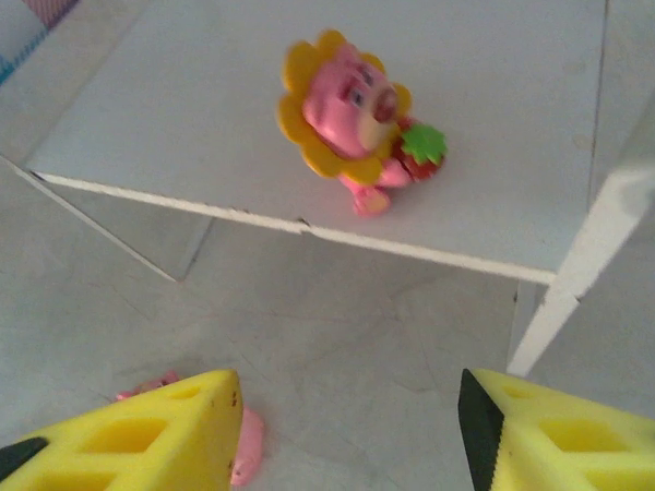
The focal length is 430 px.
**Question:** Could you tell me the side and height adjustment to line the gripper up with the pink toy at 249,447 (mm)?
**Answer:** left by 64 and down by 178

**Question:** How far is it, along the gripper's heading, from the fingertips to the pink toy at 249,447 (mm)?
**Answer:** 119

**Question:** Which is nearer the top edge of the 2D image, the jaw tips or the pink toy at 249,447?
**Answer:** the jaw tips

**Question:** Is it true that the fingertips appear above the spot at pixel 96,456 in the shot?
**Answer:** yes

